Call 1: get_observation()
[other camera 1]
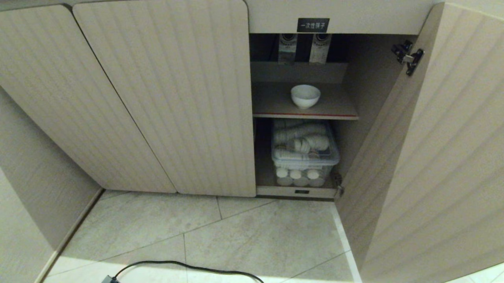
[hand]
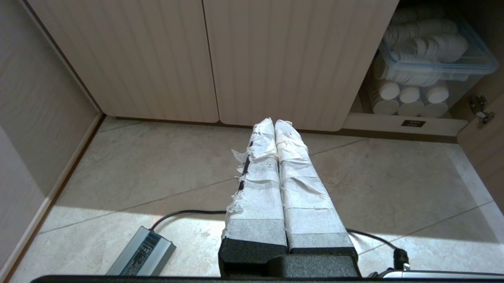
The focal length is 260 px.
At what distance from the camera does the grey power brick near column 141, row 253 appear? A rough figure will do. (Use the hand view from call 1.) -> The camera sees the grey power brick near column 141, row 253 at a depth of 26 in.
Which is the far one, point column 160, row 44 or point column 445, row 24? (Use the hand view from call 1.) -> From the camera's viewpoint, the farther of point column 160, row 44 and point column 445, row 24 is point column 445, row 24.
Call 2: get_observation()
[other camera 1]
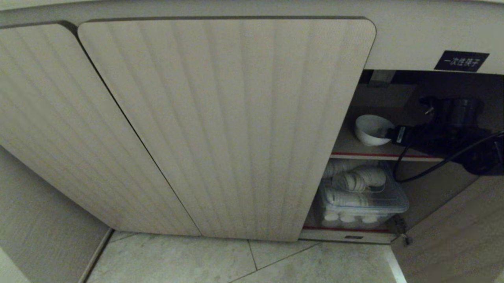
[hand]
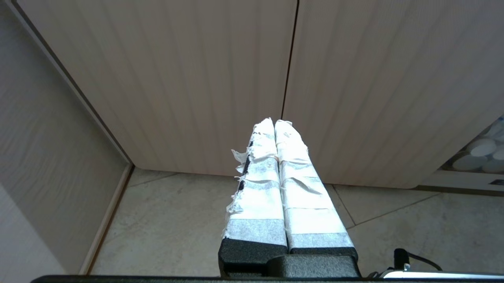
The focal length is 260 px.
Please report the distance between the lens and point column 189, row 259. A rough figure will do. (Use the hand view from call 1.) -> The estimated depth of point column 189, row 259 from the camera is 27 in.
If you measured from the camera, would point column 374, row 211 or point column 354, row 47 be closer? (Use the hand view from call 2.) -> In the depth comparison of point column 374, row 211 and point column 354, row 47, the closer one is point column 354, row 47.
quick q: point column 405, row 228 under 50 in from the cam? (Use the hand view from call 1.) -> Yes
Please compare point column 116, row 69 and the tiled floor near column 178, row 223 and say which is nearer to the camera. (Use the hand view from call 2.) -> When point column 116, row 69 and the tiled floor near column 178, row 223 are compared by distance to the camera, the closer is point column 116, row 69.
